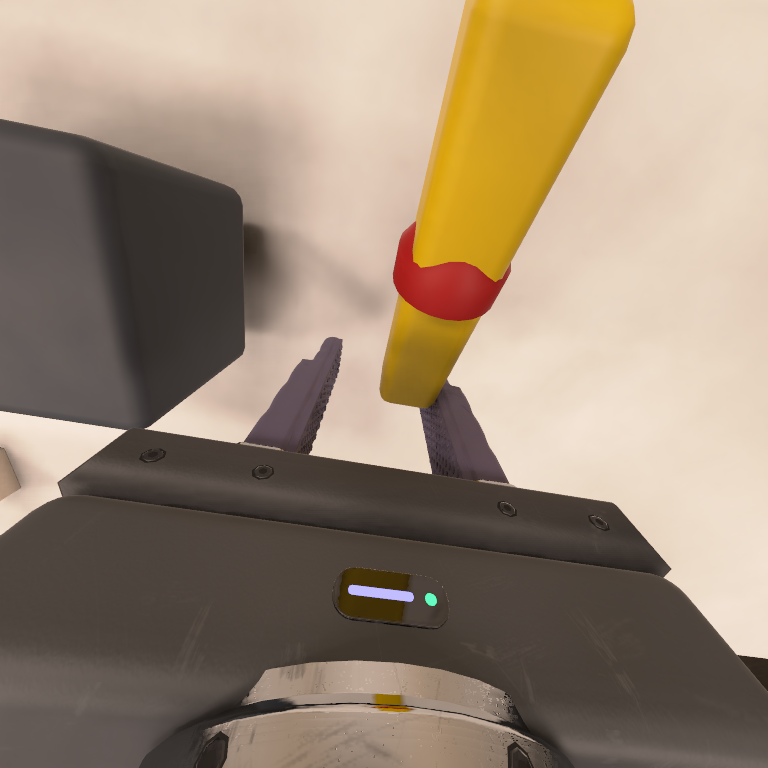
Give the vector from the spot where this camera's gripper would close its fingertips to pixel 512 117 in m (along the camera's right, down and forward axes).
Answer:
(0.027, -0.036, -0.150)

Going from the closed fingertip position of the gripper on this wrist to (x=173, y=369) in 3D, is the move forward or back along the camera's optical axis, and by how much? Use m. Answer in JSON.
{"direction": "back", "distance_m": 0.049}

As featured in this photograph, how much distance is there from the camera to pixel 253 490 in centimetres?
6.5

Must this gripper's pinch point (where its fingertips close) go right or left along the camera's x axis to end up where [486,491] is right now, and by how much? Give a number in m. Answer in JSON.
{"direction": "right", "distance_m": 0.029}

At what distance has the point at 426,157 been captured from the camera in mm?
220

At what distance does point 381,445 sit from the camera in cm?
32.8

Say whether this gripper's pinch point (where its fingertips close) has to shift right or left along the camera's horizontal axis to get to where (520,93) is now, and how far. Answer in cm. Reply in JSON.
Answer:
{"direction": "right", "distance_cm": 2.7}

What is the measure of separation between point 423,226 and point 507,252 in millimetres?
23

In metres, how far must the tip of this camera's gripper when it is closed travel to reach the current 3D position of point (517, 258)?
0.15

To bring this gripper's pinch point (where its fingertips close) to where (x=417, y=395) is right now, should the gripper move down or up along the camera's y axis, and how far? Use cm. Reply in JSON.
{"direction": "down", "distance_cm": 2.0}

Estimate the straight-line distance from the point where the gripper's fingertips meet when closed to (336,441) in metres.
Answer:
0.15

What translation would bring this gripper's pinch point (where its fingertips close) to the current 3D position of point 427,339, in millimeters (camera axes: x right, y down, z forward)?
(18, -2, -99)

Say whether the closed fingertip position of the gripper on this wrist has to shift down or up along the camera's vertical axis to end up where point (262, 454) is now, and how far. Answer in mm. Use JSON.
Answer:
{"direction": "down", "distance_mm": 32}

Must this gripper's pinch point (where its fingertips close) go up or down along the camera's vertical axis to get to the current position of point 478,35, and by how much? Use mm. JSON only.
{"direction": "up", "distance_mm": 44}

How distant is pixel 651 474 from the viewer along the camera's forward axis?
33.8 centimetres

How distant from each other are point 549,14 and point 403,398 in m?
0.12

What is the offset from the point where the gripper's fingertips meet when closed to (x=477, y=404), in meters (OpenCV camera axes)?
(0.096, 0.035, 0.097)

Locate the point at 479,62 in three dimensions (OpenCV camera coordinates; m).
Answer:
(0.017, -0.056, 0.053)

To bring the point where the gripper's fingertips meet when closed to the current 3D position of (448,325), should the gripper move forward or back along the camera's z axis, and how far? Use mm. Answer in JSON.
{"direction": "back", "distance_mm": 105}

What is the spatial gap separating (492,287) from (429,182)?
33mm
